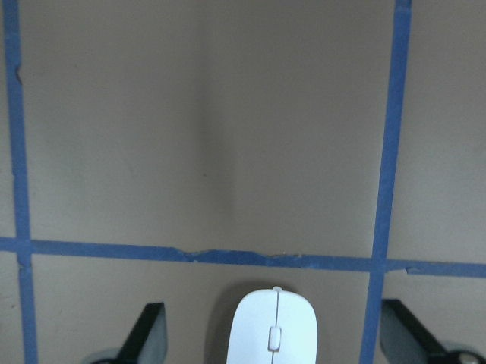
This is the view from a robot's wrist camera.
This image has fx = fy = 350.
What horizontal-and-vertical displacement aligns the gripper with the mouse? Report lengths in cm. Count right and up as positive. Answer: (0.7, -4.0)
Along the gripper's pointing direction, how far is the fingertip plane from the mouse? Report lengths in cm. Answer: 5.7
